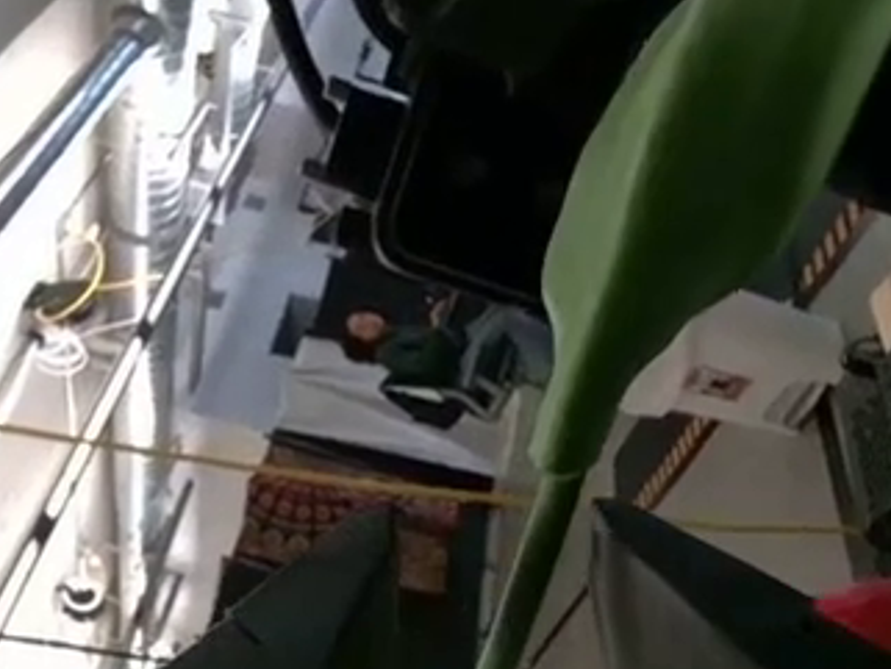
[request] In the wrist camera image, what side-to-side and up-down translation aligns the tool tip with the stem at [556, 495]?
[reply] Slide 0.4cm right and 0.8cm up.
